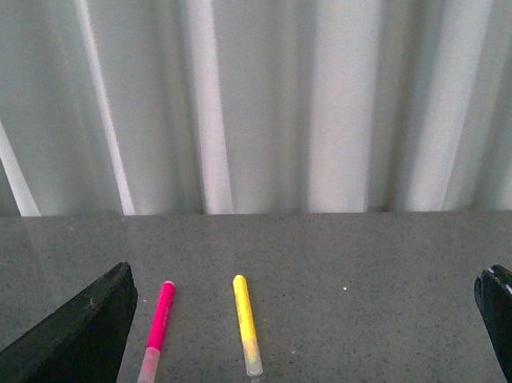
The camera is 36 centimeters above the table.
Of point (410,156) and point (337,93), point (410,156) is lower.
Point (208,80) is 22 centimeters above the table.
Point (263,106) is 17 centimeters above the table.
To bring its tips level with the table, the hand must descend 29 centimeters.
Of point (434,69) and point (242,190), point (434,69) is higher.
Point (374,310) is 0 centimeters above the table.
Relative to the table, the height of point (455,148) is 11 centimeters.
